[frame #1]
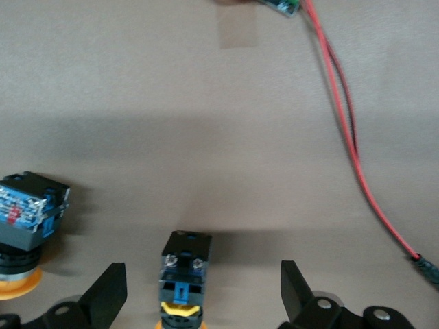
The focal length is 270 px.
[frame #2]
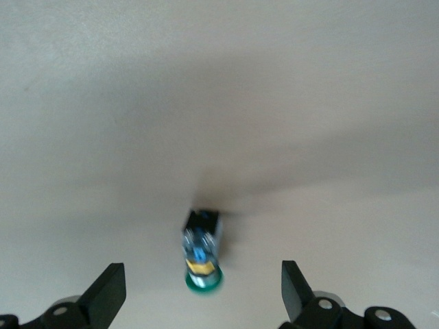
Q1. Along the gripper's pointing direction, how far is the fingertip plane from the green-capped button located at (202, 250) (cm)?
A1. about 5.4 centimeters

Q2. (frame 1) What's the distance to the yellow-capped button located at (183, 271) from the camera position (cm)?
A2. about 16.4 centimeters

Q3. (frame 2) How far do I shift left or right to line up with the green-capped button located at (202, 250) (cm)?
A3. left by 0.5 centimeters

